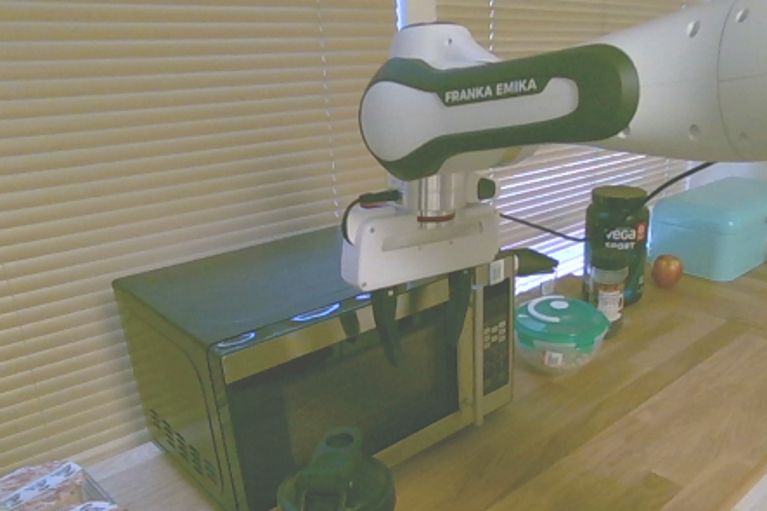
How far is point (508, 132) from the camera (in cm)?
50.3
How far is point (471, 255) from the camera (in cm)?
79.1
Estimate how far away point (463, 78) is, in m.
0.52
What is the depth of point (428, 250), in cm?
74.4
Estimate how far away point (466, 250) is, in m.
0.78
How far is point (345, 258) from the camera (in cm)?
70.1
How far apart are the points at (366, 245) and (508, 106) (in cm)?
24.2
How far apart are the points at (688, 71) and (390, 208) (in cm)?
35.0
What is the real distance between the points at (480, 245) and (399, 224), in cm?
12.3
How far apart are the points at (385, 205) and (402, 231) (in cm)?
3.2
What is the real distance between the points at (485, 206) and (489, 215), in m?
0.02
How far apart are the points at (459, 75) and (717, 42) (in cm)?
18.4
